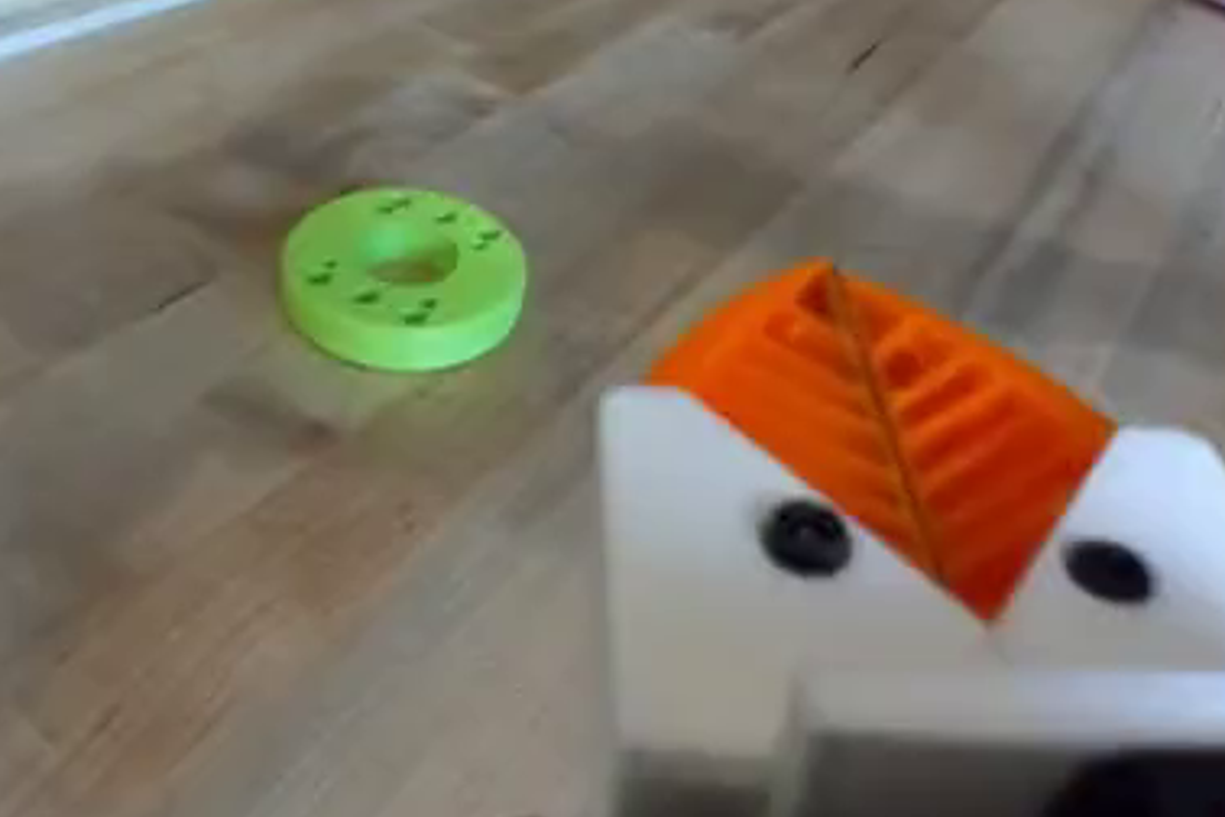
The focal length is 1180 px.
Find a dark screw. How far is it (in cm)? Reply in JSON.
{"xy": [802, 530], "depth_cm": 11.3}
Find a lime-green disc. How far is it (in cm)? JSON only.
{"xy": [400, 257], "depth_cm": 45.4}
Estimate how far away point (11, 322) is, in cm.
41.2
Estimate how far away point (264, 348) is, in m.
0.417
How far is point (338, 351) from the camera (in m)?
0.413
